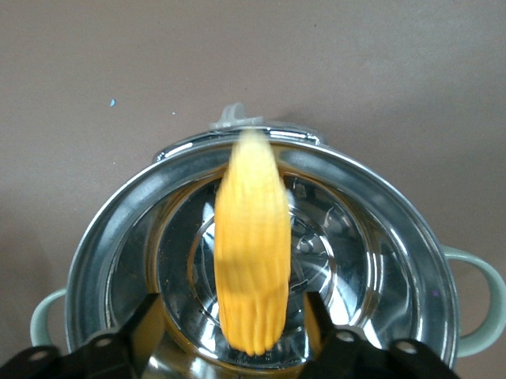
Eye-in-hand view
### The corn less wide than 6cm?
yep

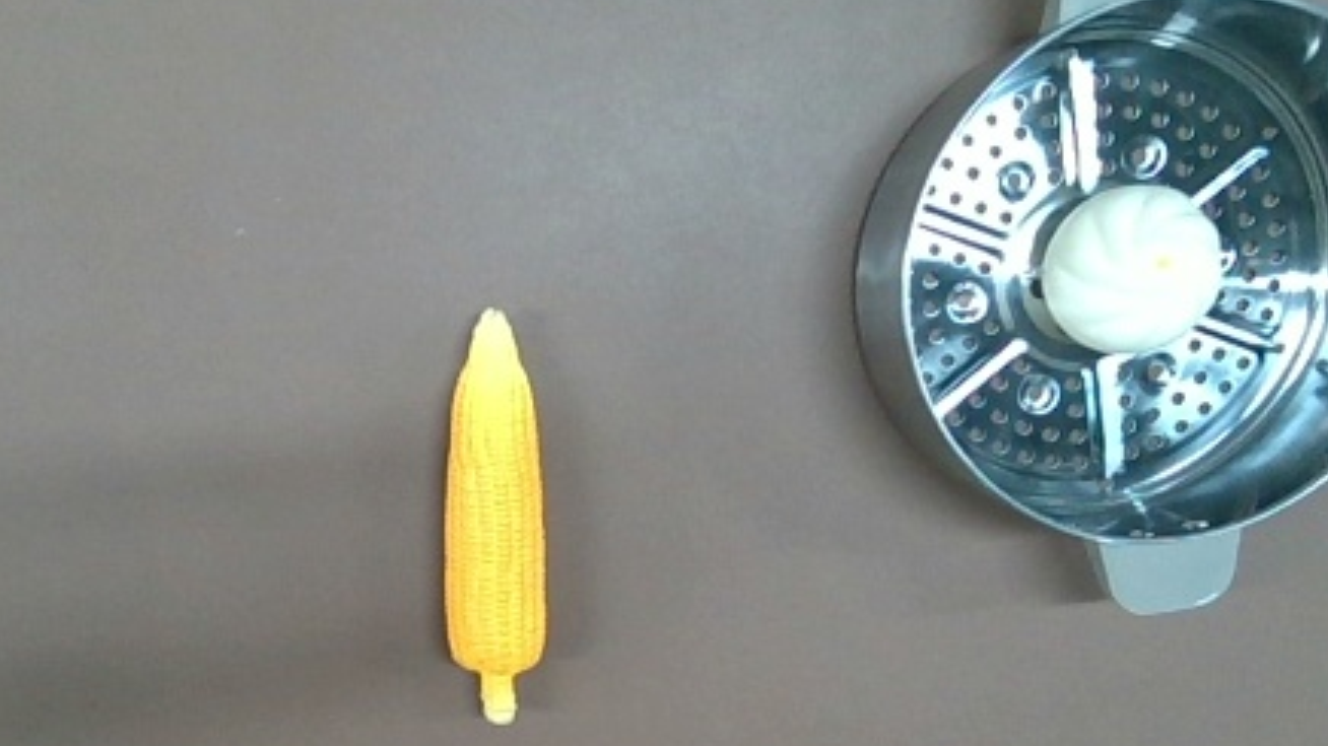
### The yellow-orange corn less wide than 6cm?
yep

